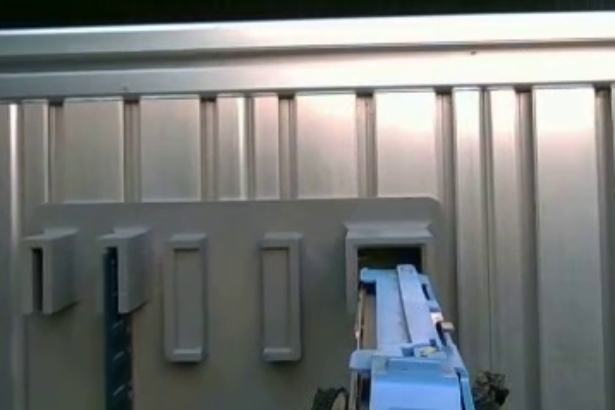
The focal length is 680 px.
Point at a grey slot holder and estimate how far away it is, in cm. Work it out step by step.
Pixel: (282, 247)
Opposite edges: (280, 234), (280, 361)
Span in pixels = 361 − 234 = 127 px
Physical span ≈ 6.0 cm
Depth = focal length × physical span ÷ span in pixels = 680 × 6.0 ÷ 127 = 32.1 cm
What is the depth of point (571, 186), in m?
0.34
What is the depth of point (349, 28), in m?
0.34
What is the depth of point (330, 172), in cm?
33.9
